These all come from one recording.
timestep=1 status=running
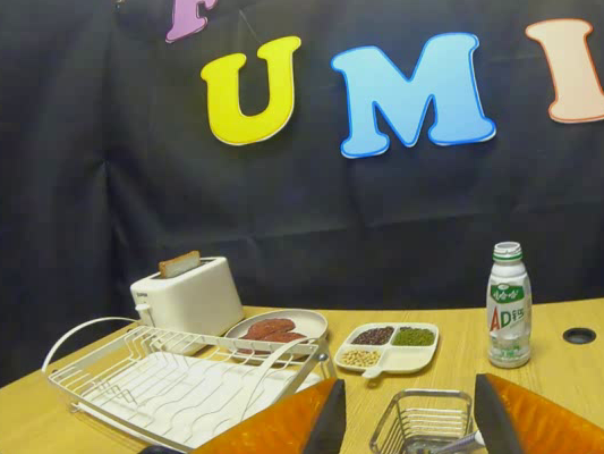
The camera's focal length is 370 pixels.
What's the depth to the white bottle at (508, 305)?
Close to 16 inches.

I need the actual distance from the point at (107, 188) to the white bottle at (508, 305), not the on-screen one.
Around 47 inches.

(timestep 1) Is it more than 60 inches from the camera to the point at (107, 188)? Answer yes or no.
no

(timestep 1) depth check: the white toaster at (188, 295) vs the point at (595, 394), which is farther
The farther one is the white toaster at (188, 295).

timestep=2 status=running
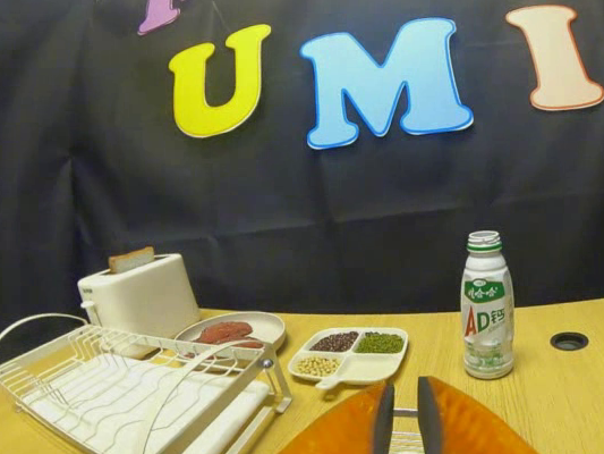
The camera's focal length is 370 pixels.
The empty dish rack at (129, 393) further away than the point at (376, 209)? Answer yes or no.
no

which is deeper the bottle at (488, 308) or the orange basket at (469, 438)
The bottle.

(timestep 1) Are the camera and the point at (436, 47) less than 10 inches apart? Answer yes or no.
no

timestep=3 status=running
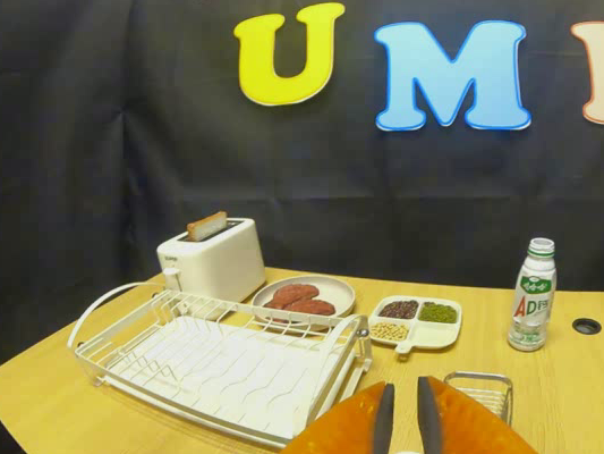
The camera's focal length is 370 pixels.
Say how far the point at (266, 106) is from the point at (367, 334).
Just about 27 inches.

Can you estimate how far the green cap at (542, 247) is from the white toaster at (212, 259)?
About 21 inches.

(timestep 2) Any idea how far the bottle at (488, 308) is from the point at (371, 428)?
Somewhere around 12 inches.

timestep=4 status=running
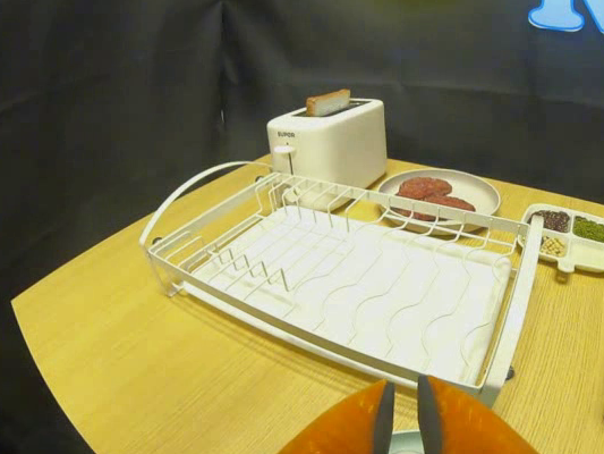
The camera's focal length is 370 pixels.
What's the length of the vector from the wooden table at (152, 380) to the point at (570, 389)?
They're about 16 inches apart.

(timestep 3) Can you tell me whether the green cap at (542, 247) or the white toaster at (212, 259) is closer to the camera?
That's the green cap.

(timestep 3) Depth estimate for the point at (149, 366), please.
About 21 inches.

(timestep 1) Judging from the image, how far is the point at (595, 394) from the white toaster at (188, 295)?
The distance is about 26 inches.

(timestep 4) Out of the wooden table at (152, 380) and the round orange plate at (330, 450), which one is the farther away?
That would be the wooden table.

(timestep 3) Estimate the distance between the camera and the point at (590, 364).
Approximately 15 inches.

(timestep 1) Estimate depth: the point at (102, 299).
Estimated at 41 inches.

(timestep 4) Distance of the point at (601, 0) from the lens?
Roughly 15 inches from the viewpoint.

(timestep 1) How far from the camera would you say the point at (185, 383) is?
Depth: 21 inches.

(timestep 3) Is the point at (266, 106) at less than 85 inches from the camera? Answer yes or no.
yes

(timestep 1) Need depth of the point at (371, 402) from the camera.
Approximately 17 inches.

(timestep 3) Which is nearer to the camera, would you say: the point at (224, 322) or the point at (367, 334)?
The point at (367, 334) is in front.

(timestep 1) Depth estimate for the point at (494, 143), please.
Somewhere near 27 inches.

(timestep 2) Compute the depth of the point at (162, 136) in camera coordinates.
Roughly 36 inches from the viewpoint.

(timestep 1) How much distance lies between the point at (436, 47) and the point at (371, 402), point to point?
31 inches or so.

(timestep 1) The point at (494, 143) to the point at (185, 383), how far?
My estimate is 31 inches.

